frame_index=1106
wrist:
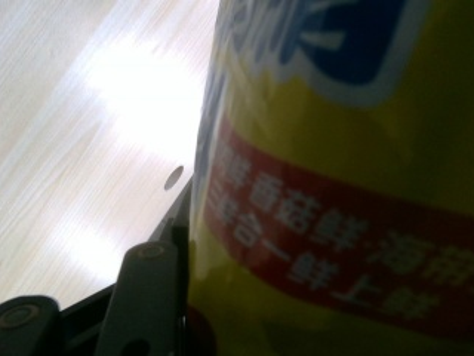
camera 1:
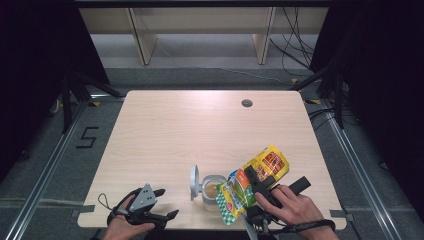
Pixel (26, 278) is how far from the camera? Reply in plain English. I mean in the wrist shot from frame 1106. Roughly 29.9 centimeters.
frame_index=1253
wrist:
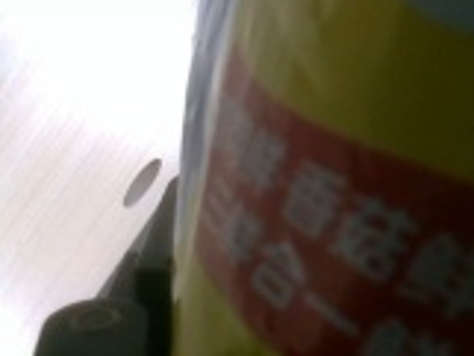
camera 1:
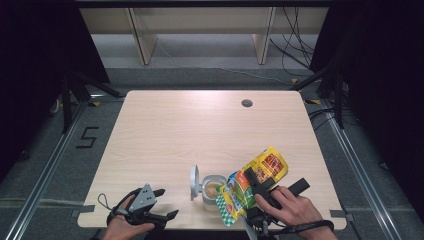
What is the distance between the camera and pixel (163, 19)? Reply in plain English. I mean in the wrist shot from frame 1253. Roughly 38.9 centimeters.
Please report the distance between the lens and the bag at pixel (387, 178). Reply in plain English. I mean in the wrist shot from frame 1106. Its depth is about 4.7 centimeters.
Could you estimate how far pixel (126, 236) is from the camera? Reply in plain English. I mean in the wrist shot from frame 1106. Pixel (126, 236) sits about 46.6 centimeters away.
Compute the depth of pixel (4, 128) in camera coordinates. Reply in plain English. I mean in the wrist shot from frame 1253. Roughly 30.2 centimeters from the viewpoint.
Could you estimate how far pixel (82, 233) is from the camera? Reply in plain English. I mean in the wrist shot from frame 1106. Around 34.6 centimeters.
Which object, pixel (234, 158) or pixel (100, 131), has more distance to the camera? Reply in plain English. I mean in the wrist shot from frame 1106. Pixel (100, 131) sits farther back.
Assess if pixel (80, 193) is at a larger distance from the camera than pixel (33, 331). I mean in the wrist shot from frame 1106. yes
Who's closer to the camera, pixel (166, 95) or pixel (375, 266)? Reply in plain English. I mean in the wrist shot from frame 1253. Pixel (375, 266), I think.
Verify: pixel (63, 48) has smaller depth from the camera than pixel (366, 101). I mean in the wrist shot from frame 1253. no
